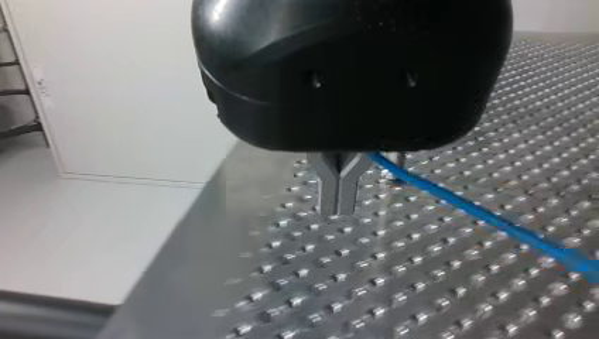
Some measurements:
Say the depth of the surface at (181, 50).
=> About 4.2 feet.
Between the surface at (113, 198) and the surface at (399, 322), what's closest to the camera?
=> The surface at (399, 322).
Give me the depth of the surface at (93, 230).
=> About 4.4 feet.
